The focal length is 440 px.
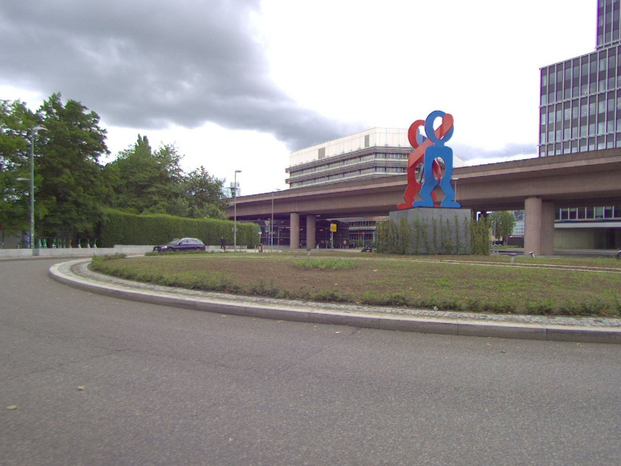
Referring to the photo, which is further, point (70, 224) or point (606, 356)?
point (70, 224)

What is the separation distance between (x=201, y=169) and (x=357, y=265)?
57792 mm

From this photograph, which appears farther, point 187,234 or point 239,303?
point 187,234

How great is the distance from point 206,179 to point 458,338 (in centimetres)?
6388

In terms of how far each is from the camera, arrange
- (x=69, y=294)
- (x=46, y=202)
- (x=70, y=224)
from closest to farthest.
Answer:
(x=69, y=294)
(x=46, y=202)
(x=70, y=224)

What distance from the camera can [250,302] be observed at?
360 inches

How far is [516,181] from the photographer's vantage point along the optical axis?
63078mm

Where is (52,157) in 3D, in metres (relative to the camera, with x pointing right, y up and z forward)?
(-23.25, 6.58, 38.67)

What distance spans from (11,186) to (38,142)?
5.85 m

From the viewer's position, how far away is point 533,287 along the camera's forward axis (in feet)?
33.4

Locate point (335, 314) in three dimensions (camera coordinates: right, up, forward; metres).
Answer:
(0.41, -1.34, 7.56)

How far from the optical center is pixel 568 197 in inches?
2825

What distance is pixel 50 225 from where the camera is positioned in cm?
4024

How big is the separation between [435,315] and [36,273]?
1413 cm

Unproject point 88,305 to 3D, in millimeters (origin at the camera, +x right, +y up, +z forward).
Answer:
(-4734, -1482, 9086)

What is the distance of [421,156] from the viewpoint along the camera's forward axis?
23925 millimetres

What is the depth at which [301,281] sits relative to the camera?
11403 mm

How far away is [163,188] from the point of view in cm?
6183

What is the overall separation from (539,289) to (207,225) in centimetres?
5454

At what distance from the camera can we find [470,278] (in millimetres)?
11449

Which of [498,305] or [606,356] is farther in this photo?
[498,305]

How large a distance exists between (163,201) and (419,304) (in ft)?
180

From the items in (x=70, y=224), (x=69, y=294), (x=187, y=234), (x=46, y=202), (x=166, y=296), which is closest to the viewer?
(x=166, y=296)
